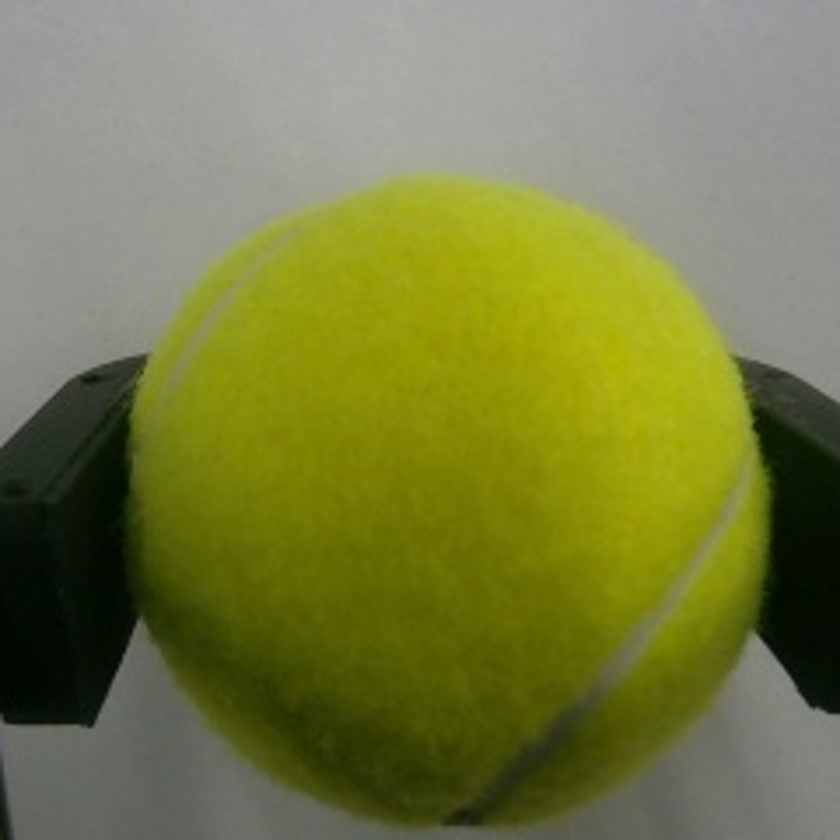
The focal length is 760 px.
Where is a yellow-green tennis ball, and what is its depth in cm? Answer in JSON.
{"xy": [449, 491], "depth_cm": 6.5}
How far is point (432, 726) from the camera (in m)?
0.063
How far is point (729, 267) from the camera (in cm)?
12.1
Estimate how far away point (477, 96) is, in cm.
12.4
